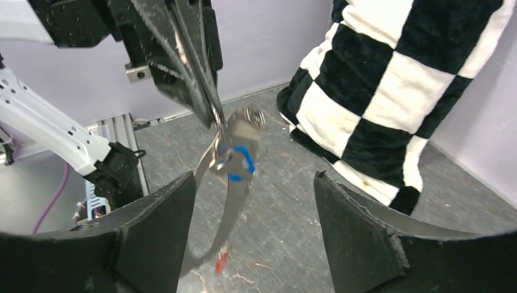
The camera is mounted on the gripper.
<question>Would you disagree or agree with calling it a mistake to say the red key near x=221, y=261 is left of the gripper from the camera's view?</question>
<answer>disagree</answer>
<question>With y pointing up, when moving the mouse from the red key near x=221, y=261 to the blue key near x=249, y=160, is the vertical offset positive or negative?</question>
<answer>positive</answer>
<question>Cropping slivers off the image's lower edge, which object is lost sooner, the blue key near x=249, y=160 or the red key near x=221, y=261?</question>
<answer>the red key</answer>
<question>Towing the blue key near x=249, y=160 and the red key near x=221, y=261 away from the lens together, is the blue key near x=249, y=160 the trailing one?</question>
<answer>yes</answer>
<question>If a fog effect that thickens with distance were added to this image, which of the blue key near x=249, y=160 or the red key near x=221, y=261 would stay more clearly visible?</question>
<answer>the blue key</answer>
